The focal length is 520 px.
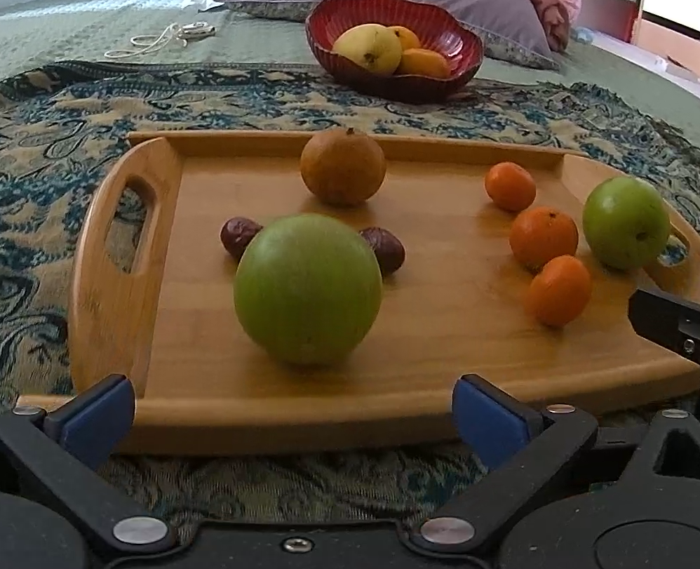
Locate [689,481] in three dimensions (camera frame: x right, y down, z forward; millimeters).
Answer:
(54, 32, 66)

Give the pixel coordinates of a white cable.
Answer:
[166, 36]

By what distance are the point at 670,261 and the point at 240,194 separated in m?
0.286

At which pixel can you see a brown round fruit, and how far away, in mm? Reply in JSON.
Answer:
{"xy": [343, 165], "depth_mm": 297}

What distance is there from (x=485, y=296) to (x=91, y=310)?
0.188 meters

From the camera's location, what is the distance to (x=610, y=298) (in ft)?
0.908

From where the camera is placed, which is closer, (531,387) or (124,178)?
(531,387)

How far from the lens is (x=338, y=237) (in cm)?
19.4

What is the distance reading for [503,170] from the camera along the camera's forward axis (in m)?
0.333

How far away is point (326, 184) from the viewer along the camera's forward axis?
30.1 cm

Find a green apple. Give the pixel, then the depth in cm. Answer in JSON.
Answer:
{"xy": [626, 223], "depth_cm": 27.4}

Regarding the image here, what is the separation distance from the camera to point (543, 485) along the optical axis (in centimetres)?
7.3

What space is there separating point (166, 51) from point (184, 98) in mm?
272

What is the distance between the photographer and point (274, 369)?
8.29 inches

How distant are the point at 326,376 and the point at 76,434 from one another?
12.4 cm

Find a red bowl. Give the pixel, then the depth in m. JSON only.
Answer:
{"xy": [376, 86], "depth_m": 0.537}

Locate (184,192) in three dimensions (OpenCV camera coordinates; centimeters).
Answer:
(-10.3, -5.7, 31.2)

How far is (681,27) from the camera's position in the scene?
1.274 metres

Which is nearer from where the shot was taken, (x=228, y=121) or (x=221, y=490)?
(x=221, y=490)

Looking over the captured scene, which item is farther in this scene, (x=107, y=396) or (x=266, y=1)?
(x=266, y=1)

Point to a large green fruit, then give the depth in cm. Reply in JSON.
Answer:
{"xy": [308, 289], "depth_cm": 18.3}

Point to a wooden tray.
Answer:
(440, 379)

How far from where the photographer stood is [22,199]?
0.295 metres
